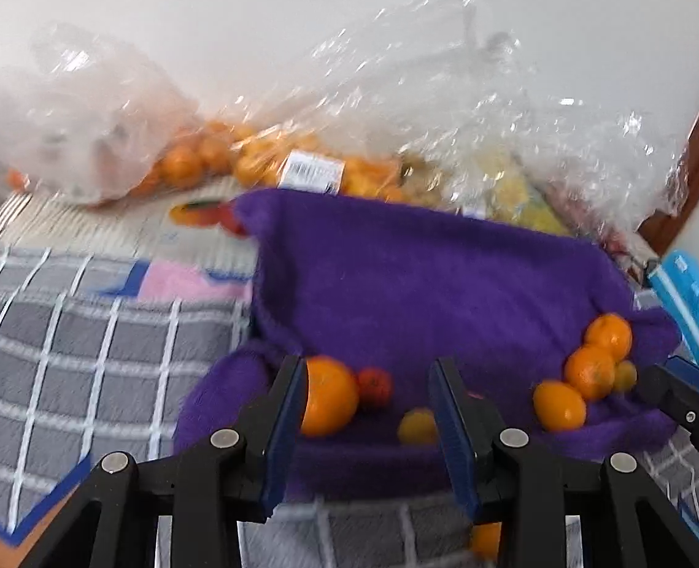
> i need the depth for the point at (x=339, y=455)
Maybe 15.4 cm.
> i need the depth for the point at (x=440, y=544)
Maybe 15.8 cm.
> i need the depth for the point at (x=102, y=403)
Maybe 16.9 cm.
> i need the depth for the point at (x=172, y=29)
Maybe 28.8 cm.
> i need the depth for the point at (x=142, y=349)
Maybe 19.9 cm.
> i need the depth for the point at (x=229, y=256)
Maybe 27.3 cm.
